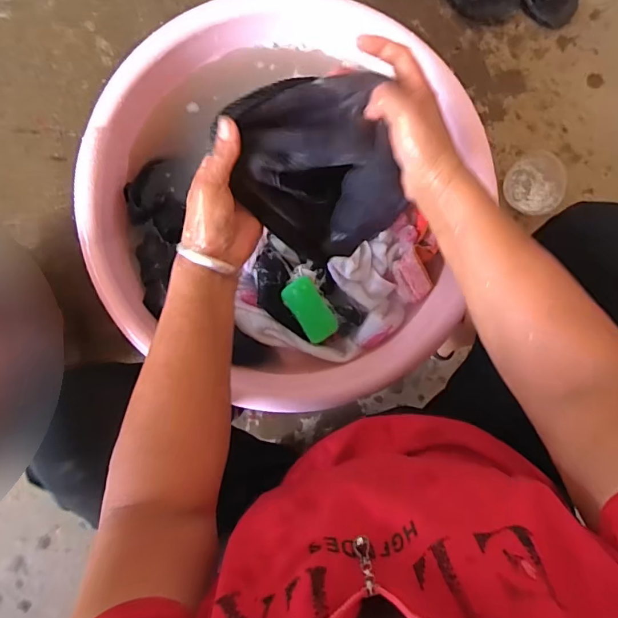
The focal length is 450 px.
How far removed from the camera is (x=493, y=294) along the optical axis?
38.1 centimetres

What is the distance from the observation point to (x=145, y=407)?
1.193 feet

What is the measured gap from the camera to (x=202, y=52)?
644 mm

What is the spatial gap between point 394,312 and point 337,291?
0.098 m

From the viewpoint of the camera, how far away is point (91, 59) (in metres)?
0.807

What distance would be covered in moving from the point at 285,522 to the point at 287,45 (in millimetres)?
653

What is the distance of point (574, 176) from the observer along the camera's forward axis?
89.3 cm

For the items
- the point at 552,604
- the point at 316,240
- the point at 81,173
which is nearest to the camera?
the point at 552,604

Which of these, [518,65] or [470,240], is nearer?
[470,240]

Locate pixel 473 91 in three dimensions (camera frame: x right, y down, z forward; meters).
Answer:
(0.308, -0.408, 0.852)

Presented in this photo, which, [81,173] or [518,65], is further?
[518,65]

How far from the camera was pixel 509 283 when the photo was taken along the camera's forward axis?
14.50 inches

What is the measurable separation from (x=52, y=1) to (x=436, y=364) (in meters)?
0.956

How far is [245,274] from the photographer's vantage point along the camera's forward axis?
69.6 centimetres

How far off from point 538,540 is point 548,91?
897 millimetres

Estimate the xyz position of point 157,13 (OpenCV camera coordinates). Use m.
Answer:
(-0.269, -0.523, 0.805)

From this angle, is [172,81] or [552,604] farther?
[172,81]

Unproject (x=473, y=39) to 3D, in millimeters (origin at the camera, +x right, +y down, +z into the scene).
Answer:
(308, -505, 850)

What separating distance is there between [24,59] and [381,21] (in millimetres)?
618

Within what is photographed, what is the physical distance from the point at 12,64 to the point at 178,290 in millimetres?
694

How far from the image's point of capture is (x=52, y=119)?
2.633 ft

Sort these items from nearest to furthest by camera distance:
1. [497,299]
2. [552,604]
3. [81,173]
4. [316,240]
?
[552,604] → [497,299] → [316,240] → [81,173]

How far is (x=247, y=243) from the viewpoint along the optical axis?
0.432 metres
